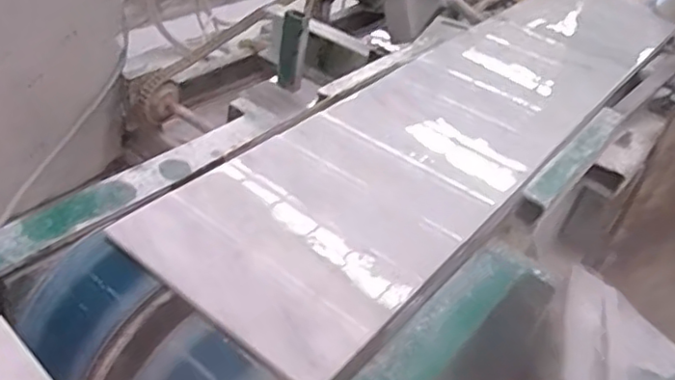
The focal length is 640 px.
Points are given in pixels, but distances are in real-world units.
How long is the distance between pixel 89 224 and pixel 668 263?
122.0cm

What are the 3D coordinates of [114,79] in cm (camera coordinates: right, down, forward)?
(-61.6, -30.4, 172.7)

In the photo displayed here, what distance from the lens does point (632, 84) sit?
1260mm

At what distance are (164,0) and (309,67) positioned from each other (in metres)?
1.388

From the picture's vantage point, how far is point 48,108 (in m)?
1.612

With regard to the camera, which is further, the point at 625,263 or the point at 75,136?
the point at 75,136

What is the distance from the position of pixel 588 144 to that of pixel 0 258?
0.869 meters

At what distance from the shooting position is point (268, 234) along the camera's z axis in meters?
0.757

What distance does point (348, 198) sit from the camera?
84.8 centimetres

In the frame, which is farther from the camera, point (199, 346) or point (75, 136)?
point (75, 136)

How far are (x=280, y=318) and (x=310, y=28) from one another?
110.2 centimetres

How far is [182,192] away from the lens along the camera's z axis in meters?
0.779

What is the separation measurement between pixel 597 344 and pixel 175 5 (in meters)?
2.248

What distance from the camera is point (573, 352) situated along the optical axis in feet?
3.719

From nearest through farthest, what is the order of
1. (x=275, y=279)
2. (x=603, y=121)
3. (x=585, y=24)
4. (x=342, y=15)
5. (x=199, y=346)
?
1. (x=199, y=346)
2. (x=275, y=279)
3. (x=603, y=121)
4. (x=585, y=24)
5. (x=342, y=15)

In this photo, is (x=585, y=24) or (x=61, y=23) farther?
(x=585, y=24)

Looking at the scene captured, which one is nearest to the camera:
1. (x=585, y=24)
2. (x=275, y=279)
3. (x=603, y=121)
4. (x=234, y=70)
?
(x=275, y=279)

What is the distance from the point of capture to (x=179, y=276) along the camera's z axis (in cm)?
68.4

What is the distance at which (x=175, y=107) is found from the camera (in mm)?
1780

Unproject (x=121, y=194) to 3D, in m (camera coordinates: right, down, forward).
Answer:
(-0.282, 0.006, 0.821)

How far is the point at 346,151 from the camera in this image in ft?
3.010

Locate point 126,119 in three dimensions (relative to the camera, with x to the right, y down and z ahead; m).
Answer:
(-0.611, -0.206, 1.820)

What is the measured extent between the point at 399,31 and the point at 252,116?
2.188ft
